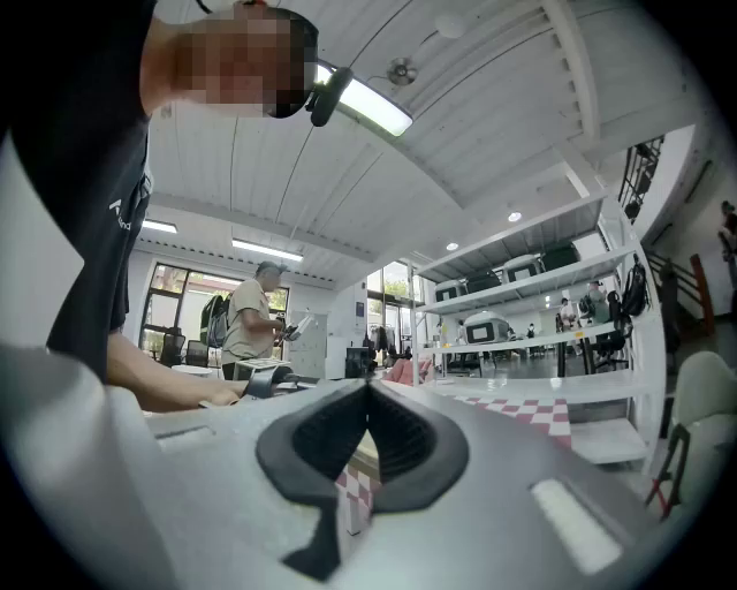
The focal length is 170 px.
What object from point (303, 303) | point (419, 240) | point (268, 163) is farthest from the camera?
point (303, 303)

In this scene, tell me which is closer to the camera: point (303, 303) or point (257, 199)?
point (257, 199)

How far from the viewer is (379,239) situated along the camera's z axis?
3421mm

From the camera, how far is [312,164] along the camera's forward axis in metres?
1.803

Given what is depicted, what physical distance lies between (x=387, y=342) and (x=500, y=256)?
17.378 ft

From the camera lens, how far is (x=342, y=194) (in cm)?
230.6

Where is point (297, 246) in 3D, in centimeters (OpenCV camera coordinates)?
(-158.9, -106.0, 363.9)

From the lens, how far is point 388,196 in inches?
92.10

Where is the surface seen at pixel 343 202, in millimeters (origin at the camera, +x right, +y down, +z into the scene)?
(-386, -1392, 2455)

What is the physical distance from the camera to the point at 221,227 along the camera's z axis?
2.877 m

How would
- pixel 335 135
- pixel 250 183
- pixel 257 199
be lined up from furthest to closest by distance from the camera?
pixel 257 199, pixel 250 183, pixel 335 135

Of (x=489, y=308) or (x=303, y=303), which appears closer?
(x=489, y=308)

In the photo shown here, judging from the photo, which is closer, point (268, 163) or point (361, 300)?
point (268, 163)

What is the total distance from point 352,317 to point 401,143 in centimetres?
514.8

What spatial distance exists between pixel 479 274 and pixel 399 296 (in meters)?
5.433

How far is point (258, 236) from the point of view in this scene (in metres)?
3.245

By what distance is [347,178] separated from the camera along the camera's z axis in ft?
6.672

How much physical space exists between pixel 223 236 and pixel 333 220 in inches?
106.61

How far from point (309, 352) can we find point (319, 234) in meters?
3.008

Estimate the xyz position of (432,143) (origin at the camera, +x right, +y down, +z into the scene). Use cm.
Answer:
(70.4, -166.9, 151.3)

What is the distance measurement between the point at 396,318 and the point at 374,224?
4764 millimetres

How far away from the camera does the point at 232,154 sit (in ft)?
4.809

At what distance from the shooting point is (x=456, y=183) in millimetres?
2007
